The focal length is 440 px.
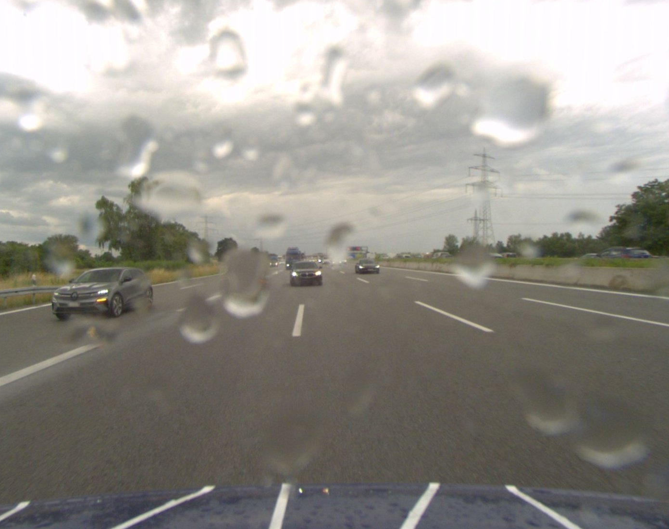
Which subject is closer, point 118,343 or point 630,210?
point 118,343

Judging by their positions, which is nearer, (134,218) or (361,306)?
(361,306)

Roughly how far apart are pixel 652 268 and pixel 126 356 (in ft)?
60.7

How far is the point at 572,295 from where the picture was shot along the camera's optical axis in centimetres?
1662

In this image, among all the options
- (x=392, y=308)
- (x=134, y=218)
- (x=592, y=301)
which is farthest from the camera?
(x=134, y=218)

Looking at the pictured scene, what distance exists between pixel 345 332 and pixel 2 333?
895 centimetres

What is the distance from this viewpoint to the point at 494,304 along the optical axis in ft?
46.9

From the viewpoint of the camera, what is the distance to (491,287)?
21.2 meters

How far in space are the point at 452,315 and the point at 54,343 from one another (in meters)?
9.76

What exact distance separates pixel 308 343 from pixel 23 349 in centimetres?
591

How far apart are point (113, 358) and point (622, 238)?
3488 inches

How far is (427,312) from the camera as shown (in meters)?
12.7

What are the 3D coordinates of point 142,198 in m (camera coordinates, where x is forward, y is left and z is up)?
(74.95, 34.82, 11.66)

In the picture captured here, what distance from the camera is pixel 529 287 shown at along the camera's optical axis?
2035cm

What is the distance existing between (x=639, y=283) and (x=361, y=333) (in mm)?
12754

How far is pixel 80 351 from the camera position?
804 centimetres

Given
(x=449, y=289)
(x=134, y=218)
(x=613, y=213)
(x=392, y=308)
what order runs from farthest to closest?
(x=613, y=213)
(x=134, y=218)
(x=449, y=289)
(x=392, y=308)

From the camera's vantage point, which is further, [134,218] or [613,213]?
[613,213]

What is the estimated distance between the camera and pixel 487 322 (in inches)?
422

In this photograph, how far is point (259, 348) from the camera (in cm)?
812

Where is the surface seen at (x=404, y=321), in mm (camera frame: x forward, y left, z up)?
(11363, -1677, -1435)

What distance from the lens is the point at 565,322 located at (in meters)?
10.5

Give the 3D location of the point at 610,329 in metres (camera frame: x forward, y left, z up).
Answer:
(9.68, -5.55, -1.34)
